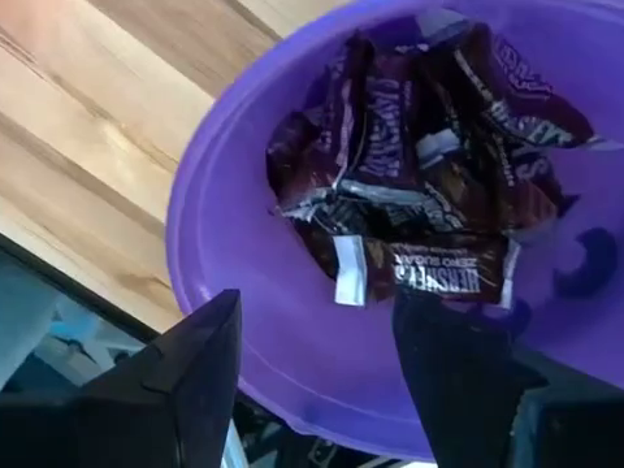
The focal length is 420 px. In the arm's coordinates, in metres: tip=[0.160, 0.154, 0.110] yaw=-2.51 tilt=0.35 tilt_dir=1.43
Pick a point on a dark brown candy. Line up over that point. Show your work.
Dark brown candy: at (455, 265)
Spot straight below the gripper: (367, 133)
Offset right in the picture ≈ 0.046 m
Offset up in the picture ≈ -0.036 m
Picture right, in the arm's axes = (cos(yaw), sin(yaw)) = (cos(-2.51), sin(-2.51)) = (-0.807, -0.590)
Picture up, in the arm's axes = (-sin(yaw), cos(yaw)) = (0.590, -0.807)
Move = offset right × picture right + offset up × picture up = 0.046 × (-0.807, -0.590) + (-0.036) × (0.590, -0.807) = (-0.058, 0.002) m
Goal = tip + move = (0.160, 0.154) + (-0.058, 0.002) = (0.102, 0.156) m
Distance to move = √((-0.058)² + 0.002²) = 0.058 m
Lined up to begin with (within 0.02 m)? 0.058 ≥ 0.02, so no
